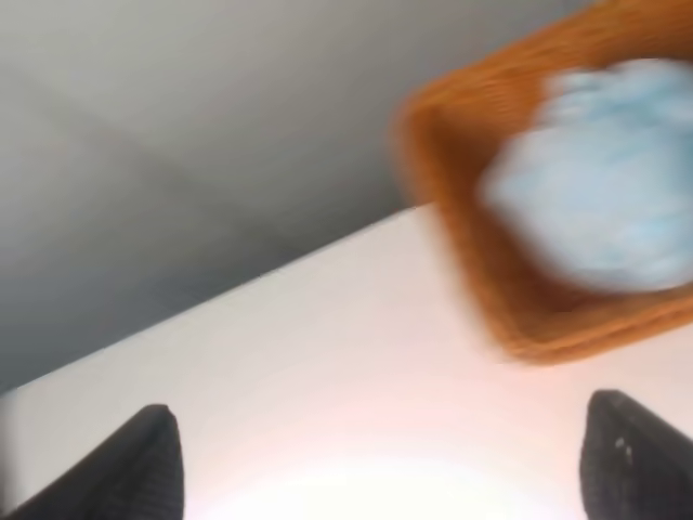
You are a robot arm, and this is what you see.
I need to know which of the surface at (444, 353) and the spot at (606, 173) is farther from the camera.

surface at (444, 353)

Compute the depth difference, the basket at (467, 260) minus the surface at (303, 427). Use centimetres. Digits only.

-7.8

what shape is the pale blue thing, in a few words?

a roundish, uneven lump

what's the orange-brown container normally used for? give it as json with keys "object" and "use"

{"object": "orange-brown container", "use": "holding and storing things"}

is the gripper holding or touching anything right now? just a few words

no, nothing between the fingers

